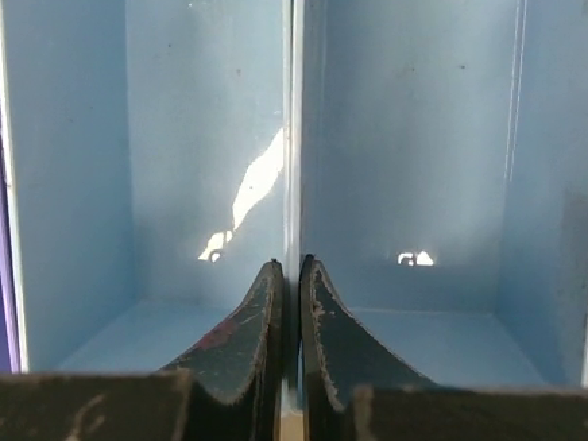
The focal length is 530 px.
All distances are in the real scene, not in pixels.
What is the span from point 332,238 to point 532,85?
8.7cm

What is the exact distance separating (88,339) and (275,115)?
0.101 meters

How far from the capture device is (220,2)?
7.45 inches

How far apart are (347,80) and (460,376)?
0.107 m

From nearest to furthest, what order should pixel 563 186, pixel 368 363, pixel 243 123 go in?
pixel 368 363 < pixel 563 186 < pixel 243 123

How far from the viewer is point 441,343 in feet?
0.593

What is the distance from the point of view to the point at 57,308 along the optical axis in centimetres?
16.3

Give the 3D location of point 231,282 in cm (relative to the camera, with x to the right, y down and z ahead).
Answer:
(-2.4, 2.4, 20.8)

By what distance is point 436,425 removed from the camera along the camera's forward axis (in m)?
0.032

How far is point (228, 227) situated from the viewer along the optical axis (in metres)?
0.204

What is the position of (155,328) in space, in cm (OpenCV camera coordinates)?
(-5.0, 3.9, 19.2)

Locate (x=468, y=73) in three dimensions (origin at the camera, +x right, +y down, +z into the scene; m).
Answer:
(0.062, -0.052, 0.182)

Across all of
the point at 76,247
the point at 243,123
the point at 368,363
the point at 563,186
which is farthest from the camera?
the point at 243,123

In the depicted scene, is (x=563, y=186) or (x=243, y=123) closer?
(x=563, y=186)

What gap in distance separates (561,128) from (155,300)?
0.157m

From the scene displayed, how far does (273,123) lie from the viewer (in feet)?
0.639

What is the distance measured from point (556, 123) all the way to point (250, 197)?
0.354 feet

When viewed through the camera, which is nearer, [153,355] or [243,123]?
[153,355]

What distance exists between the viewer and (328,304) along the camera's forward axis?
0.110 m

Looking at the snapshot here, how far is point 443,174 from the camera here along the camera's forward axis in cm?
19.0

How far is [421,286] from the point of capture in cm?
19.9

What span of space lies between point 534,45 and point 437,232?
0.072 meters

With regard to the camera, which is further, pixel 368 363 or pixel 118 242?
pixel 118 242
